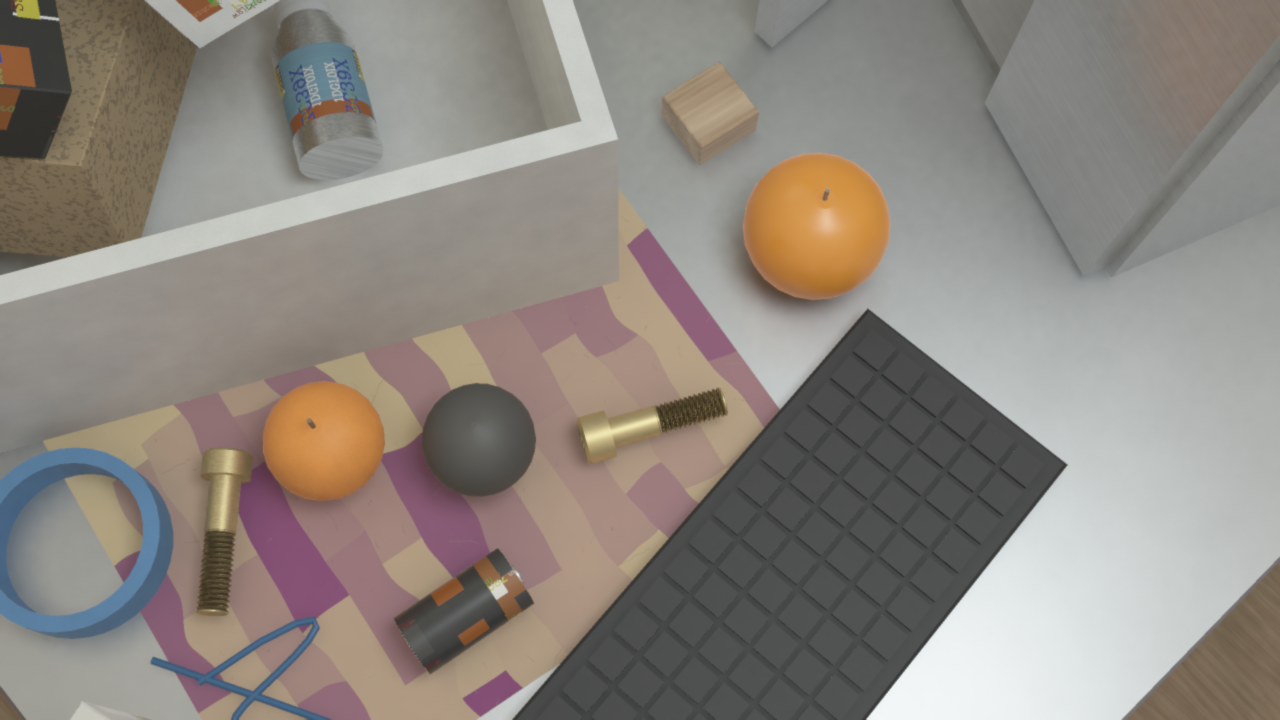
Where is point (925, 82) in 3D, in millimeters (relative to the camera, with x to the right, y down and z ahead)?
(161, -157, 844)

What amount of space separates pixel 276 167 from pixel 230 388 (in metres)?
0.127

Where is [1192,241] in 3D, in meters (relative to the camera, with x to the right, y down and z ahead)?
(0.300, -0.064, 0.813)

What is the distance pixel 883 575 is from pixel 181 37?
46.0cm

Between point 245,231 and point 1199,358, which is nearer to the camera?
point 245,231

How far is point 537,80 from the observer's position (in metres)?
0.805

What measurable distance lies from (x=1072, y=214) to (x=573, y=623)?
33.7 cm

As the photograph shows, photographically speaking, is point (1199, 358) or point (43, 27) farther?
point (1199, 358)

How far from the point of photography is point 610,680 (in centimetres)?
72.6

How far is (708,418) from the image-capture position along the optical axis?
0.768 m

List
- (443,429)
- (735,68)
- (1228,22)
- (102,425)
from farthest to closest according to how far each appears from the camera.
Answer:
(735,68)
(102,425)
(443,429)
(1228,22)

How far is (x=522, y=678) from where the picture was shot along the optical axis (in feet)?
2.426

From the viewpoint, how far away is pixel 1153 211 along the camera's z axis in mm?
737

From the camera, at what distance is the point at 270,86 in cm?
83.5

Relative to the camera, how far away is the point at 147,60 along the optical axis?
746mm

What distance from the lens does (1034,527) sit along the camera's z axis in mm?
766

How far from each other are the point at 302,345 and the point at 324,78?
0.144 metres
